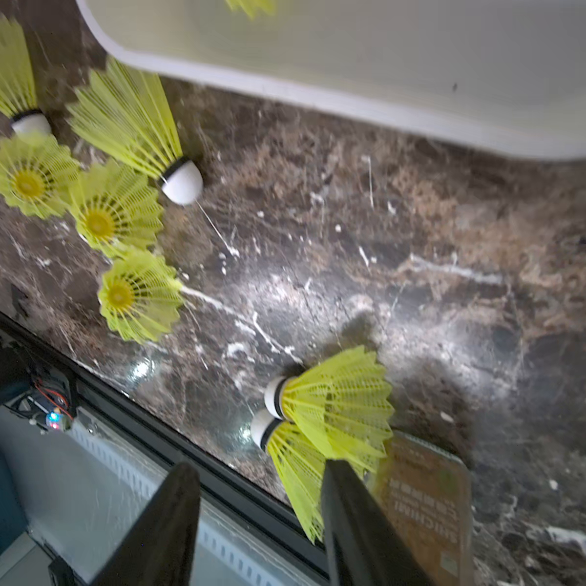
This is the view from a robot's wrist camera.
Input: How far off is the shuttlecock at (120, 113) from the fingertips in each gripper direction? (in centimeters) Return JSON. Count right and up and forward as positive.
Output: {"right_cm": -8.1, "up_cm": 8.9, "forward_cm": 14.4}
